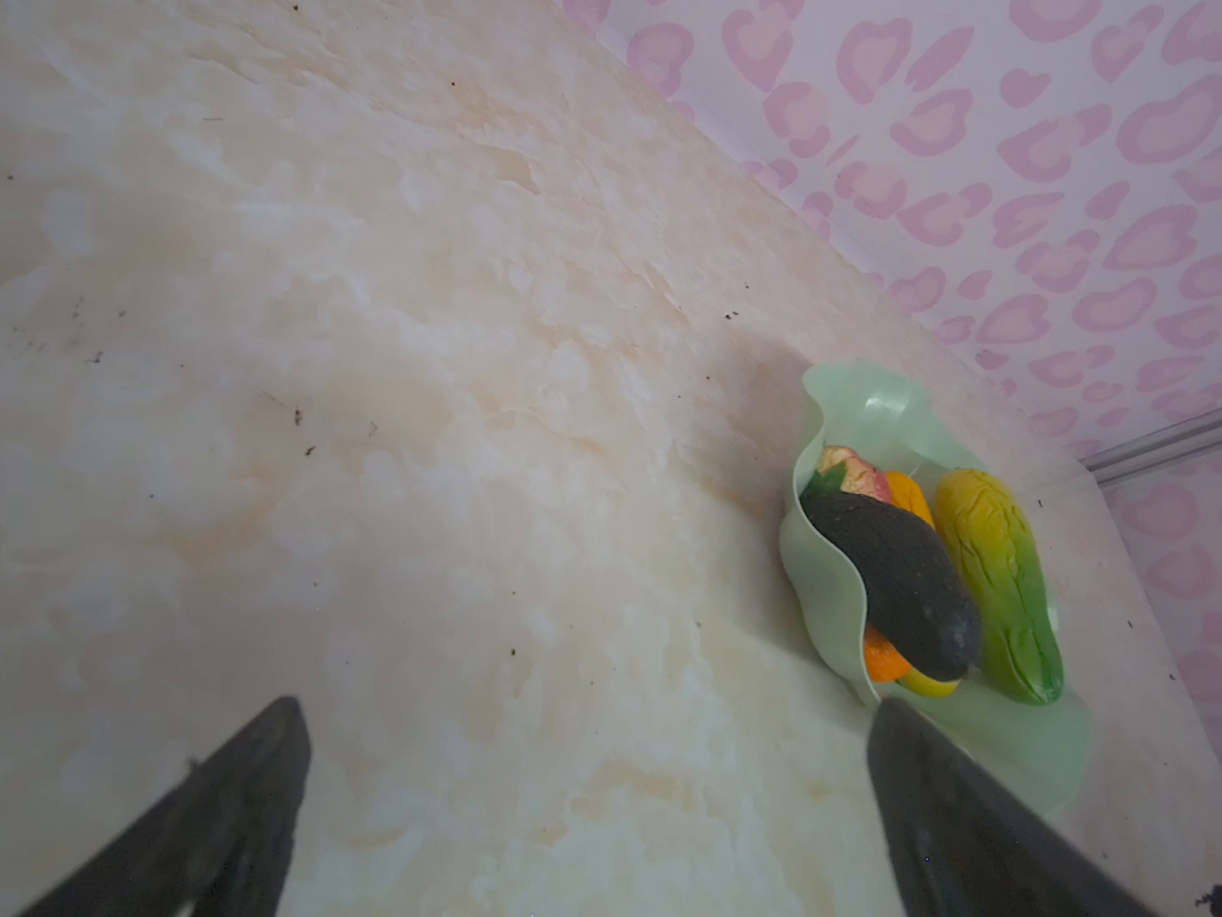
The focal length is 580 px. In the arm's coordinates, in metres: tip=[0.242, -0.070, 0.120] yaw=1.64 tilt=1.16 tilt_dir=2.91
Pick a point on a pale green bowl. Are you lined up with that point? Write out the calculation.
Pale green bowl: pixel (869, 412)
Spot straight below the gripper: (364, 779)
Error right in the picture ≈ 0.264 m
Error up in the picture ≈ 0.188 m
Picture right, in the arm's axes = (cos(yaw), sin(yaw)) = (cos(1.64), sin(1.64)) = (-0.069, 0.998)
Picture up, in the arm's axes = (-sin(yaw), cos(yaw)) = (-0.998, -0.069)
Move = error right × picture right + error up × picture up = 0.264 × (-0.069, 0.998) + 0.188 × (-0.998, -0.069) = (-0.206, 0.251) m
Target = tip + move = (0.242, -0.070) + (-0.206, 0.251) = (0.036, 0.181) m
Length of the move = √((-0.206)² + 0.251²) = 0.325 m
Lined up (within 0.02 m)? 0.325 ≥ 0.02, so no
